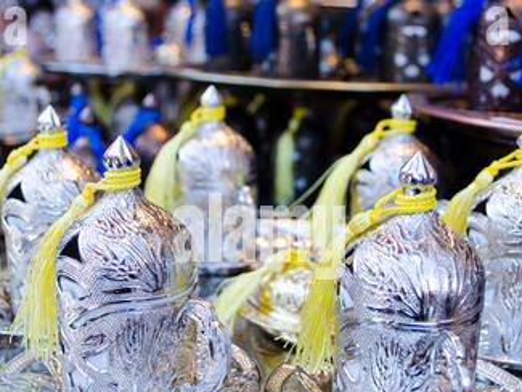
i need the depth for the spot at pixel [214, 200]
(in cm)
64.3 cm.
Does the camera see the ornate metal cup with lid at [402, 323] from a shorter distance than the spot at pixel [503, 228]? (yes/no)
Yes.
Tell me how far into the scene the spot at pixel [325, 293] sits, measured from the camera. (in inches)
18.2 in.
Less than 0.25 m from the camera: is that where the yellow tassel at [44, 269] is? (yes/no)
No.
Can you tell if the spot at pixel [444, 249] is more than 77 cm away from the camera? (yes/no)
No.
